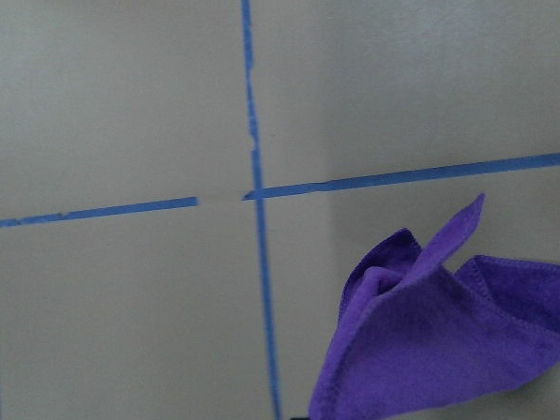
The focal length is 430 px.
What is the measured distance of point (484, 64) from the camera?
371 mm

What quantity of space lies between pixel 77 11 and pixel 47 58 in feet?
0.236

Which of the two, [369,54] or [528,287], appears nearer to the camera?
[528,287]

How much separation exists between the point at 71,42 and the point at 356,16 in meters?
0.359

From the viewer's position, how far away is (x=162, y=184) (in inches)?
18.97

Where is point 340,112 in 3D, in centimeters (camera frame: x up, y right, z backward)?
(9.3, 5.8, -41.3)

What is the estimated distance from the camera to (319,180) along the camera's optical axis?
16.44 inches

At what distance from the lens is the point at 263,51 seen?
446mm

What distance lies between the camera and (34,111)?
0.558 m

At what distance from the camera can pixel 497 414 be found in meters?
0.354

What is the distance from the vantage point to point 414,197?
15.19 inches

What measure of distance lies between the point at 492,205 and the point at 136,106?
387 millimetres

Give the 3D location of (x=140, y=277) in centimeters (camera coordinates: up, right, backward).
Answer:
(-7.7, -15.7, -48.7)

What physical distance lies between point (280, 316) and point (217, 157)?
177 mm

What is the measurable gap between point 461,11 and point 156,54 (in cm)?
32.0

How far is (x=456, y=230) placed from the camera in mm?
368

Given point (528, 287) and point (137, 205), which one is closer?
point (528, 287)

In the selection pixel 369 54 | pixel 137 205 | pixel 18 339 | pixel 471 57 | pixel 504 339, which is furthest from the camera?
pixel 18 339

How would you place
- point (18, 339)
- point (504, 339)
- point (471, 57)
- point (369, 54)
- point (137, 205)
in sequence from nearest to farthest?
point (504, 339)
point (471, 57)
point (369, 54)
point (137, 205)
point (18, 339)

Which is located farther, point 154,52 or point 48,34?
point 48,34

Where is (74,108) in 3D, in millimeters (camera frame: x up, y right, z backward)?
(126, -254, -534)

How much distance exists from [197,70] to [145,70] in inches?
2.74

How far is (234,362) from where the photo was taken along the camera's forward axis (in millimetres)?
440
